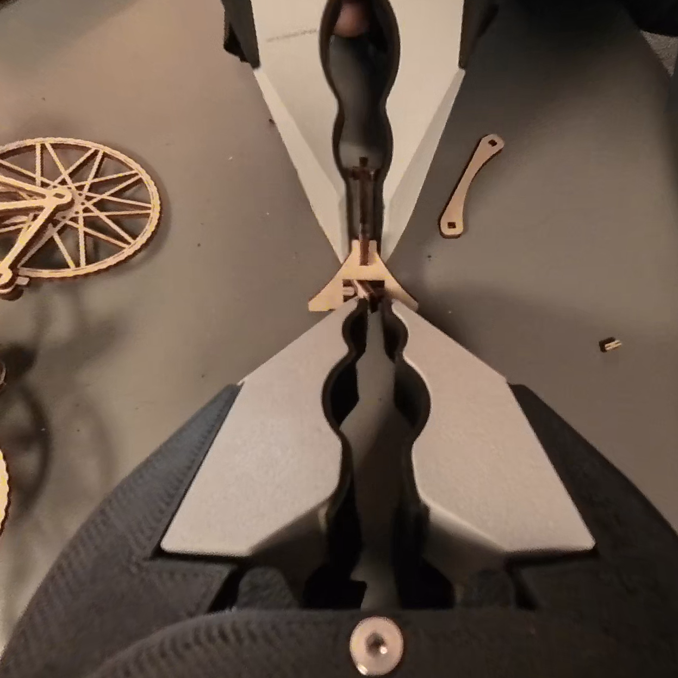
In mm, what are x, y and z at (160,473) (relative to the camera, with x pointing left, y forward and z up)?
(30, 78, -23)

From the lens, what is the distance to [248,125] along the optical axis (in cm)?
19.9

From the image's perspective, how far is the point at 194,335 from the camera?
6.46 inches

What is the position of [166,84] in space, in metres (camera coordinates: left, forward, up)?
(0.076, 0.210, 0.115)

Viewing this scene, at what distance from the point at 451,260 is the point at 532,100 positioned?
96mm

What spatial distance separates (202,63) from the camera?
0.214 m

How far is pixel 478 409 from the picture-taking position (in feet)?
0.286

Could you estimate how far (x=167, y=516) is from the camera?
71mm

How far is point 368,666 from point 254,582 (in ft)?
0.063

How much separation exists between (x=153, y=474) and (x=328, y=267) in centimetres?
11.0

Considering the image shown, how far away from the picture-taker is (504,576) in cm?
5.8

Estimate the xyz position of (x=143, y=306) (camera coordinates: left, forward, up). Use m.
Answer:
(0.071, 0.169, 0.012)

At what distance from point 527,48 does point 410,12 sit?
0.392 feet

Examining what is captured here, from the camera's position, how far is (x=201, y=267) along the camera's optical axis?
0.174 meters

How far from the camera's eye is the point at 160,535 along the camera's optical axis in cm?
6.8

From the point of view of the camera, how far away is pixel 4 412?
15.7 cm
